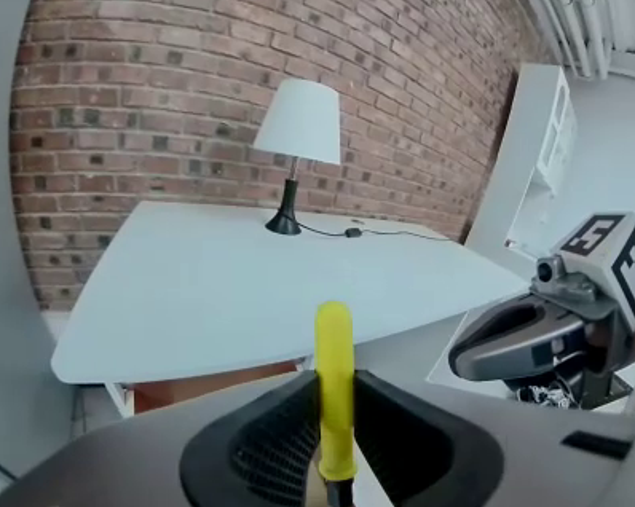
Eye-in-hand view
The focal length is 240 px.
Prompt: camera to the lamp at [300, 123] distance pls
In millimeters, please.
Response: ~484 mm

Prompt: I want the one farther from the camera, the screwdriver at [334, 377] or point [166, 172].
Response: point [166, 172]

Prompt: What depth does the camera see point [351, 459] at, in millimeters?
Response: ~104 mm

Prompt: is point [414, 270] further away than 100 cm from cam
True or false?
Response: false

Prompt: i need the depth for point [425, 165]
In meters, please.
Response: ~1.108 m

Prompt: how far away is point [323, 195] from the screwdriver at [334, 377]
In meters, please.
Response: ~0.865 m

